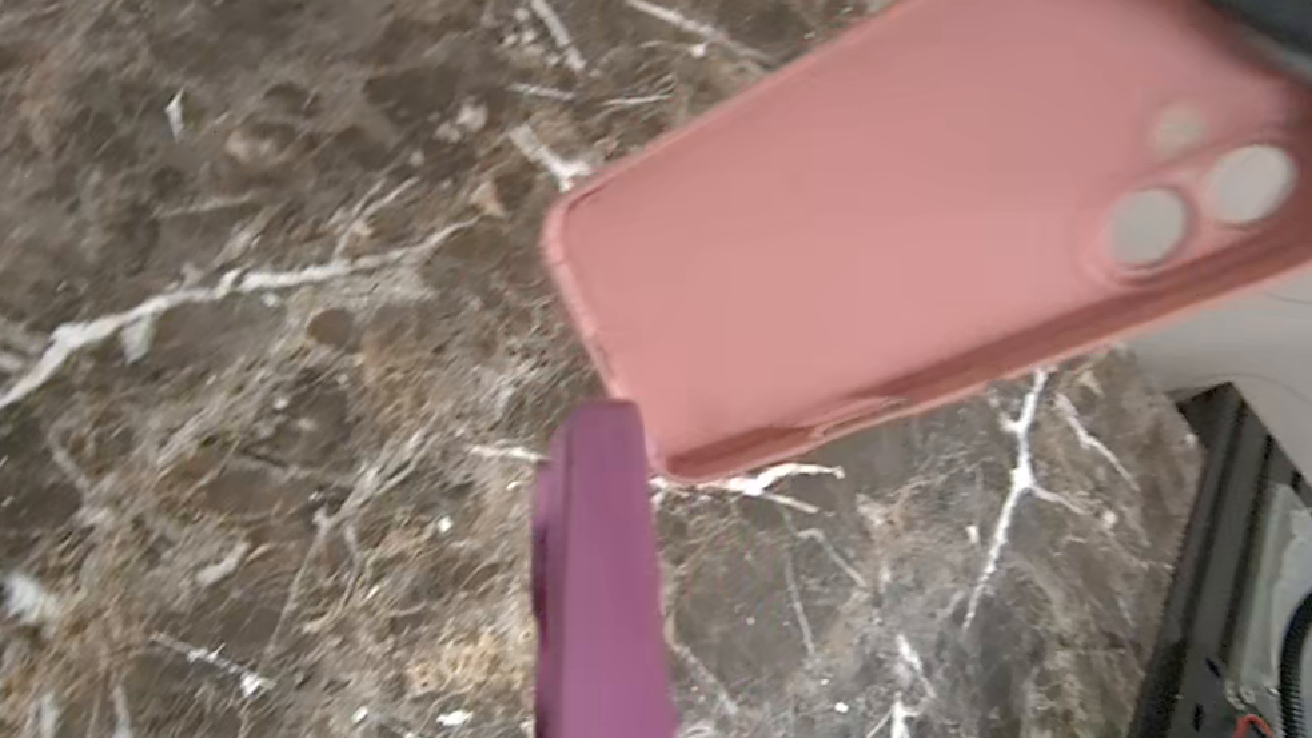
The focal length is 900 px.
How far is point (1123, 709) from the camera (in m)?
0.429
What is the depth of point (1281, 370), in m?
0.578
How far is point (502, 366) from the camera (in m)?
0.323
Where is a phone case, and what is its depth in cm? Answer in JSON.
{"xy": [1033, 164], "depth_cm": 17.6}
